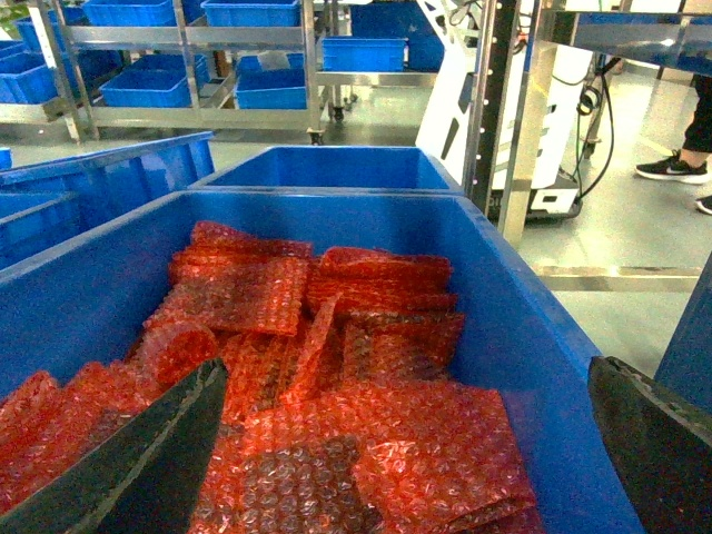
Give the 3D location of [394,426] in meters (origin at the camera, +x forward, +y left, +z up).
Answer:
(0.262, -0.019, -0.090)

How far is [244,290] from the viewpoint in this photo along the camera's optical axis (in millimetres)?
437

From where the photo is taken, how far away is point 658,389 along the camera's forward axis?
86mm

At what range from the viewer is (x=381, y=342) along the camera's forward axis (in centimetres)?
41.6

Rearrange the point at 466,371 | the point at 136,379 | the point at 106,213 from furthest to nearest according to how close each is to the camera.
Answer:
1. the point at 106,213
2. the point at 466,371
3. the point at 136,379

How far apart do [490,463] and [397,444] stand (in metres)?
0.051

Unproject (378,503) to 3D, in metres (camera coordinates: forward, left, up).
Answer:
(0.226, -0.008, -0.117)

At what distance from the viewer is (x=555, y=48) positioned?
704mm

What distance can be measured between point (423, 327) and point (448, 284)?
71mm

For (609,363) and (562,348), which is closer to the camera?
(609,363)

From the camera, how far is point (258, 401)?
315 millimetres

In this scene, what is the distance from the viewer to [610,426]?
0.303 feet

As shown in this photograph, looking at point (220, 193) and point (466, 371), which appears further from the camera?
point (220, 193)

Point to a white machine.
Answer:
(463,91)

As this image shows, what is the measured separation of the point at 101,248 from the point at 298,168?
0.668 meters

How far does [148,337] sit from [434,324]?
0.264 metres

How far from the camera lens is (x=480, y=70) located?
73.4 cm

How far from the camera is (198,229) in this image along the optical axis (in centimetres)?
51.3
